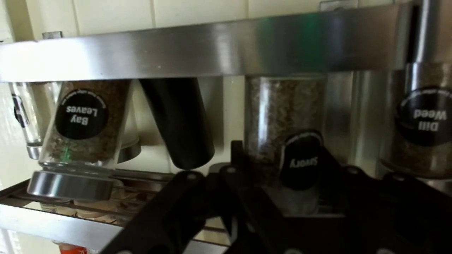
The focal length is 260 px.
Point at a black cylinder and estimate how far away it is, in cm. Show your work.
Pixel: (178, 123)
Opposite edges: (157, 126), (206, 114)
Apparent size = √((206 - 157)² + (126 - 114)²) = 50 px
Actual size ≈ 3.8 cm
Distance = focal length · actual size / apparent size = 260 · 3.8 / 50 = 19.8 cm
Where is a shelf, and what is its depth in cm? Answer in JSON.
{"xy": [169, 54], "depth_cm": 13.0}
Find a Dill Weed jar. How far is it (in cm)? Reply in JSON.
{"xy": [425, 116], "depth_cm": 13.2}
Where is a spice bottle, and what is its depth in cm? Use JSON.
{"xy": [279, 102], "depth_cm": 12.8}
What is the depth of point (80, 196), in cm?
14.7
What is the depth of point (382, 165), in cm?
16.0
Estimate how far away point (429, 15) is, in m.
0.095
